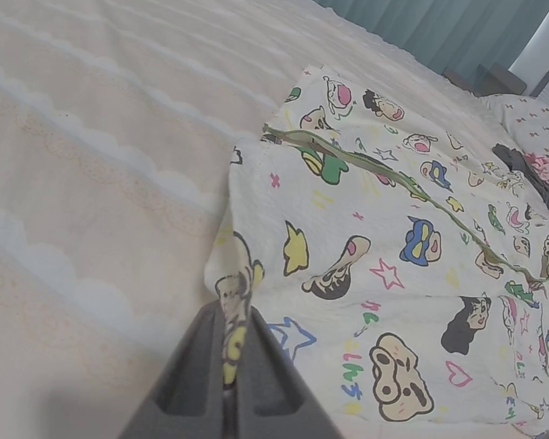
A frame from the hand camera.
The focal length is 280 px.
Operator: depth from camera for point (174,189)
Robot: 15.4cm
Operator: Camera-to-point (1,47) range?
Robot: 13.9cm
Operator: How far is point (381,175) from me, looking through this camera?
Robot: 23.3cm
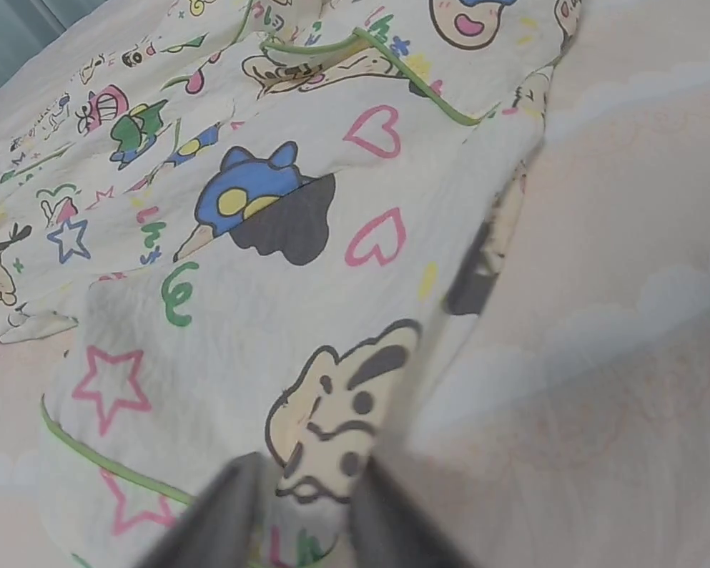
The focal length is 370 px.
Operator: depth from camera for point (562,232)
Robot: 10.1cm
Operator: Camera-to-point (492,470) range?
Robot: 7.6cm
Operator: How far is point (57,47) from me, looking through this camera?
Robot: 69.6cm
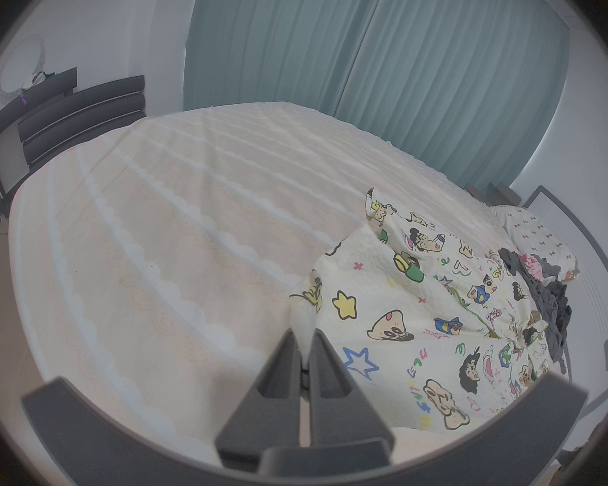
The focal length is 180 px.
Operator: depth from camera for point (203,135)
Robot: 33.1cm
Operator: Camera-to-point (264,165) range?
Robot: 29.9cm
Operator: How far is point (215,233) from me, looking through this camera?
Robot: 17.5cm
